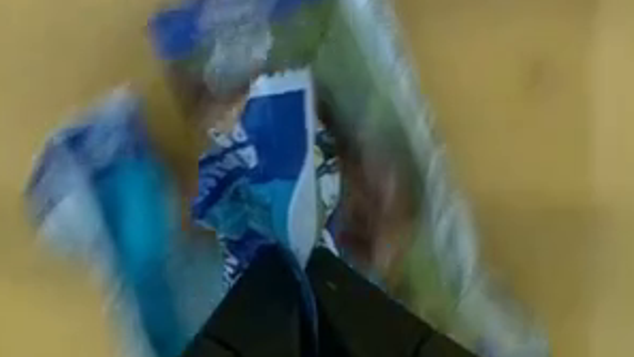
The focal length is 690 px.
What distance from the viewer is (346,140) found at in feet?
0.432

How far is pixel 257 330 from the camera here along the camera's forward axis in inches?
2.97

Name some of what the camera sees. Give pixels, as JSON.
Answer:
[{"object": "blue-and-white granola bar", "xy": [263, 182]}]

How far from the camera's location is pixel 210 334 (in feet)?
0.245

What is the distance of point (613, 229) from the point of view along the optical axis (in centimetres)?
15.5

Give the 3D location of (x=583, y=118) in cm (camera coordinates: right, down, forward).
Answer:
(5.3, -1.2, 14.8)

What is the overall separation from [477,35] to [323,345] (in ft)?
0.274

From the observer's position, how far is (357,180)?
0.133 meters

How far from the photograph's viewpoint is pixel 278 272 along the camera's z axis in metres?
0.095

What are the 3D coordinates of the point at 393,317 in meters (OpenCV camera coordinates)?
(0.008, 0.016, 0.081)

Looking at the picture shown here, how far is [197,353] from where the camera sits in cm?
7.0

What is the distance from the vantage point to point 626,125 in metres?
0.148
